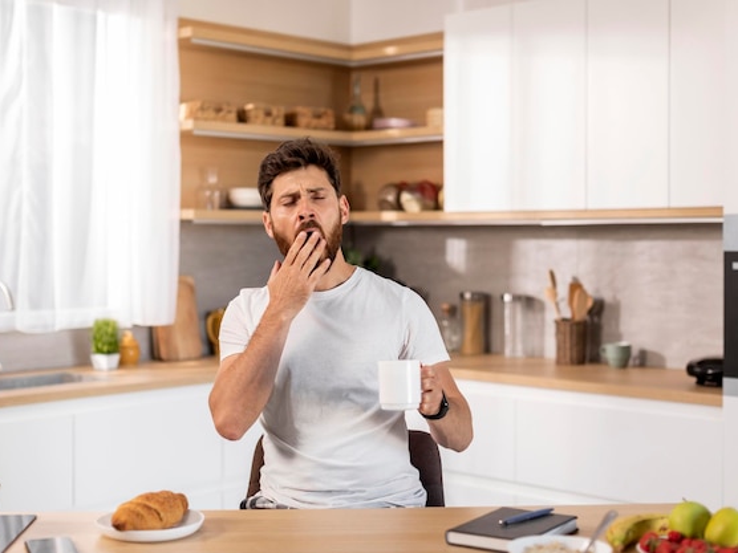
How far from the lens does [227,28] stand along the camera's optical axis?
16.8 feet

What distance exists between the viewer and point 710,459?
397cm

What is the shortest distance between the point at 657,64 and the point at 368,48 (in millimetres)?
1576

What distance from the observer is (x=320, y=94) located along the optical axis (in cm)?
569

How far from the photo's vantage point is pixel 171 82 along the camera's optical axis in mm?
4796

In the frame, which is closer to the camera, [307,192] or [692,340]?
[307,192]

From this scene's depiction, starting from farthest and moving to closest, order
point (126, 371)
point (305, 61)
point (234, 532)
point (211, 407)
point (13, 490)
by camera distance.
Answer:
point (305, 61), point (126, 371), point (13, 490), point (211, 407), point (234, 532)

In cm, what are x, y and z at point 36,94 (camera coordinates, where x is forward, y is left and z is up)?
(447, 122, 67)

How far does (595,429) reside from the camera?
4.26m

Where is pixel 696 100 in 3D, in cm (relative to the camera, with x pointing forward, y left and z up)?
(425, -113, 61)

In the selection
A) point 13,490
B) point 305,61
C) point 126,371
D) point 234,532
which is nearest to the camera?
point 234,532

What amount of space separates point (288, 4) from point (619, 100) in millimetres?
1660

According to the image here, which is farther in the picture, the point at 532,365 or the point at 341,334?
the point at 532,365

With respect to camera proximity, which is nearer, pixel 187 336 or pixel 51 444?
pixel 51 444

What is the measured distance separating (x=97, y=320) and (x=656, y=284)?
7.15 ft

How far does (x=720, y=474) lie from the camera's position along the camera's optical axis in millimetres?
3934

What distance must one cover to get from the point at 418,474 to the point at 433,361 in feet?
0.89

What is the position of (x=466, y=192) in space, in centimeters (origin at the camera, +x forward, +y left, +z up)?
(495, -39, 34)

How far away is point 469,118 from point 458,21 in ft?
1.31

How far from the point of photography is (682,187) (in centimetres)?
430

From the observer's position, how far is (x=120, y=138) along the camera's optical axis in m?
4.72

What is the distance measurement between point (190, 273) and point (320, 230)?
7.78ft

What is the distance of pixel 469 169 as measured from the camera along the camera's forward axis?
4.94 metres
